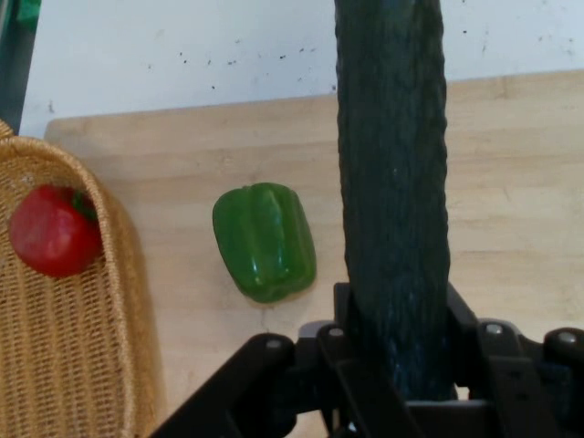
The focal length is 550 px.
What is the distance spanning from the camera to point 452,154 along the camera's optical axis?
17.20 inches

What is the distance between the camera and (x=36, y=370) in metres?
0.484

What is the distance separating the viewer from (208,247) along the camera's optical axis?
18.77 inches

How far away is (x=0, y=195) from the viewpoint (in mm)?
528

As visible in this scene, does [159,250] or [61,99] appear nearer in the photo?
[159,250]

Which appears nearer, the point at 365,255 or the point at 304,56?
the point at 365,255

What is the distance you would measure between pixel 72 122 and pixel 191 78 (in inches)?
5.27

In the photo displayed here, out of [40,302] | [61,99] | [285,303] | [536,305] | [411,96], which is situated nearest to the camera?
[411,96]

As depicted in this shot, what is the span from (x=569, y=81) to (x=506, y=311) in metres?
0.185

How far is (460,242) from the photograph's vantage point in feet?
1.356

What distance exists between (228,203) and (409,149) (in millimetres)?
278

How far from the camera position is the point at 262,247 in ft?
1.284

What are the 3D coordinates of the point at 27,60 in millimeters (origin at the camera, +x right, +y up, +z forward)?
(-320, 191, 674)

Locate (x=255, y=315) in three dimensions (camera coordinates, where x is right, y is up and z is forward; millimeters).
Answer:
(-30, -78, 446)

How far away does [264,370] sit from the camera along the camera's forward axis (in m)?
0.122

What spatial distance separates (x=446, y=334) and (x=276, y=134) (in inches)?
14.08

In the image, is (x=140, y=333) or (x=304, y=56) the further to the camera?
(x=304, y=56)

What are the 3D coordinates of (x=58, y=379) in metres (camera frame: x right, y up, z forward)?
(-0.198, -0.137, 0.473)

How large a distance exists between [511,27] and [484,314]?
241 millimetres

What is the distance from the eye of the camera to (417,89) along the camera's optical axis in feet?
0.455

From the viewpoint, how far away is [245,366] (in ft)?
0.405

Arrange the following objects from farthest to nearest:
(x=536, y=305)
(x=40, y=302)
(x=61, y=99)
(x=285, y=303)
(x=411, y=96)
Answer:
(x=61, y=99) → (x=40, y=302) → (x=285, y=303) → (x=536, y=305) → (x=411, y=96)

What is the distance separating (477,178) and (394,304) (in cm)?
30.6
